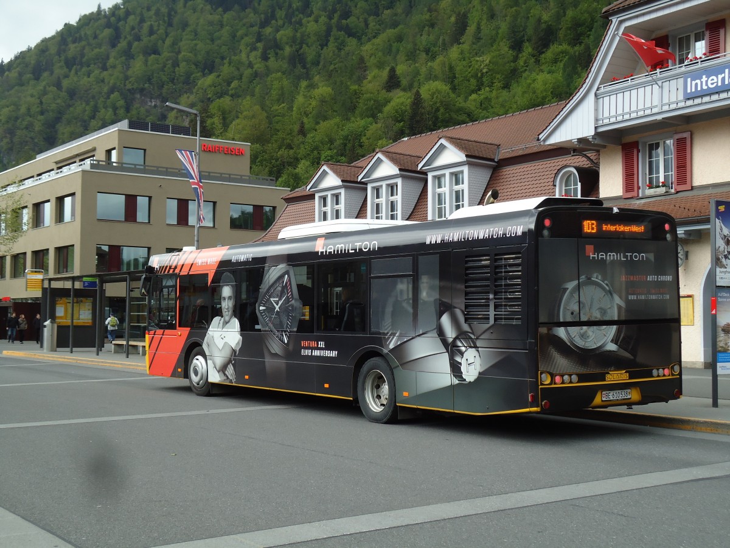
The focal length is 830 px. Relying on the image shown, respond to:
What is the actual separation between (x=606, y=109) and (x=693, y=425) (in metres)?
12.5

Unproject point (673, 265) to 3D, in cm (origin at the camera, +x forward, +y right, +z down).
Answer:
(1130, 418, -11)

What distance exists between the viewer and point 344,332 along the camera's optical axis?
12922 mm

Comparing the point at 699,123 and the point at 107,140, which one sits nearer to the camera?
the point at 699,123

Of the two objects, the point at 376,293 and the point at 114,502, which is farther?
the point at 376,293

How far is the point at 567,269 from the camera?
406 inches

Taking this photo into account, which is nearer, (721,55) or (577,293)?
(577,293)

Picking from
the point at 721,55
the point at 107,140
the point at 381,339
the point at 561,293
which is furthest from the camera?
the point at 107,140

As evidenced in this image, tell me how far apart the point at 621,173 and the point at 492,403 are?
13.8 meters

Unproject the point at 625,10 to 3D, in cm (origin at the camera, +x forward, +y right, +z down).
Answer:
(2116, 662, -668)

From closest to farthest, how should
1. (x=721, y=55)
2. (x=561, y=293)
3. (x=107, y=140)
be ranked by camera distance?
(x=561, y=293), (x=721, y=55), (x=107, y=140)

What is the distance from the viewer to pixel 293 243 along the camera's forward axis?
1435 centimetres

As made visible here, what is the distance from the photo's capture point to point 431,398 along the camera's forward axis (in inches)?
446

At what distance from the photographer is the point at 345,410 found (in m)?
14.1

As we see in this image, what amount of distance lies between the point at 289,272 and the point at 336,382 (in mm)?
2273

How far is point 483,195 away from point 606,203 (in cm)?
473

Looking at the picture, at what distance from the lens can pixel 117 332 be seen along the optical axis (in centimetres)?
4844

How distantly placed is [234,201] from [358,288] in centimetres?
4810

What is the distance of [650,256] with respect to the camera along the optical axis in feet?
36.4

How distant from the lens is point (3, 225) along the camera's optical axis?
54812 mm

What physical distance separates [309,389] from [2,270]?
56.2 meters

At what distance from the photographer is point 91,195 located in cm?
5278

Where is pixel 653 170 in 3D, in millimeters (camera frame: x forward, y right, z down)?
(21812, 7553, -2714)
